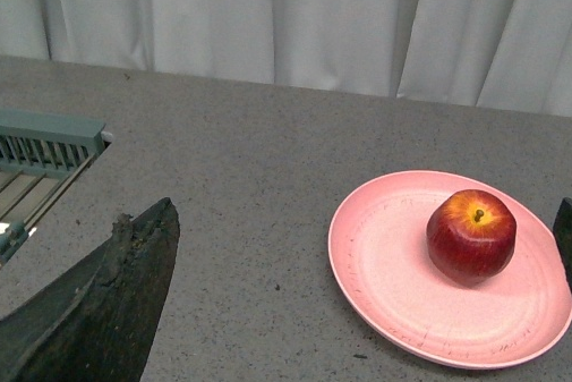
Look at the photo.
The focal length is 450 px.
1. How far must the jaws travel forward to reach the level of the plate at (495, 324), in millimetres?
Roughly 174 mm ahead of the tips.
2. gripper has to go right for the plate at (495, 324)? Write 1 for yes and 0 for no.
1
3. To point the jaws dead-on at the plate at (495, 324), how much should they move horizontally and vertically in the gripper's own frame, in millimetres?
You'd move 142 mm right and 273 mm down.
